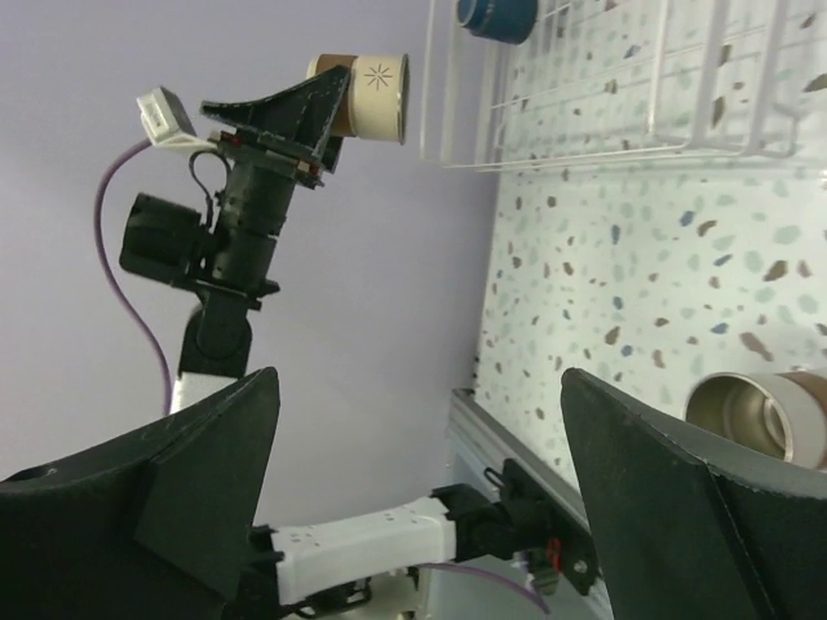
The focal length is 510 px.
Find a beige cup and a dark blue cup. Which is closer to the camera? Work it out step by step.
Beige cup: at (375, 110), depth ≈ 44.0 cm
Dark blue cup: at (498, 20), depth ≈ 57.5 cm
Compare the depths: 44.0 < 57.5
Closer to the camera: beige cup
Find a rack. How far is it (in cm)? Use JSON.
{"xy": [615, 80], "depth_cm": 53.4}
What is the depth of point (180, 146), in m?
0.44
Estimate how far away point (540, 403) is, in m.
0.67
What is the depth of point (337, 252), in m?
0.75
